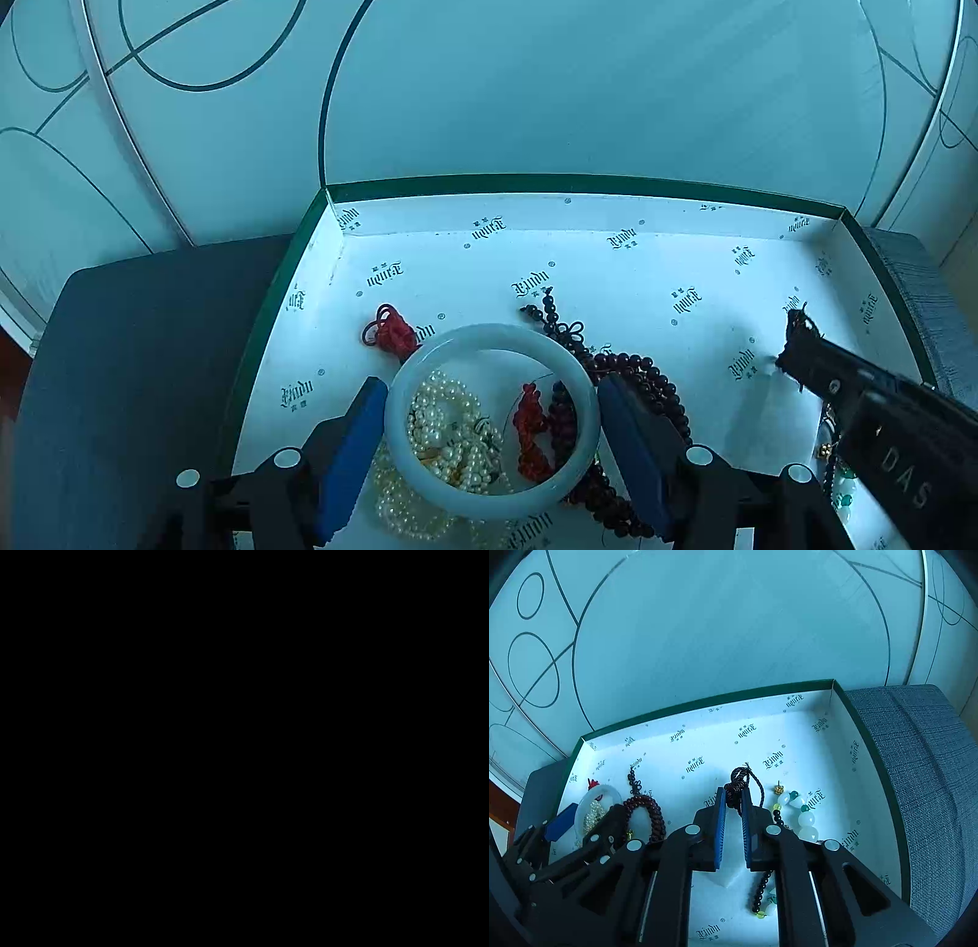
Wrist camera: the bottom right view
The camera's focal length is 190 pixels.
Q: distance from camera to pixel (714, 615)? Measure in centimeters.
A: 15.4 cm
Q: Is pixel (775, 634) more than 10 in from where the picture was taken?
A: no
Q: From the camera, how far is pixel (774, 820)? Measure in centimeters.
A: 12.3 cm
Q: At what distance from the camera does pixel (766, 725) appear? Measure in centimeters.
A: 18.1 cm
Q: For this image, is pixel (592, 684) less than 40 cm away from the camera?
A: yes
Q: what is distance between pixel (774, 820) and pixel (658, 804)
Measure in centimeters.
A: 10.4 cm
